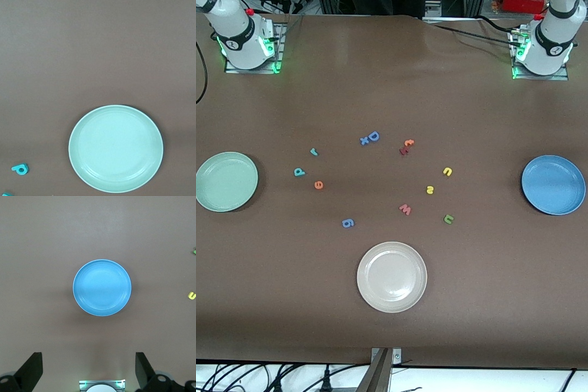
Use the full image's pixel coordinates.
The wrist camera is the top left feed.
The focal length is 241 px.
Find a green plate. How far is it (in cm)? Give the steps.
Location: (117, 148)
Opposite edges: (68, 149), (163, 149)
Apparent size = 163 − 68 = 95 px
Physical size ≈ 19.9 cm
Distance = focal length × physical size / apparent size = 241 × 19.9 / 95 = 50.5 cm
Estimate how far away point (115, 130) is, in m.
0.513
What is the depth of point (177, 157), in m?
0.536
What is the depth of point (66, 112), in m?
0.506
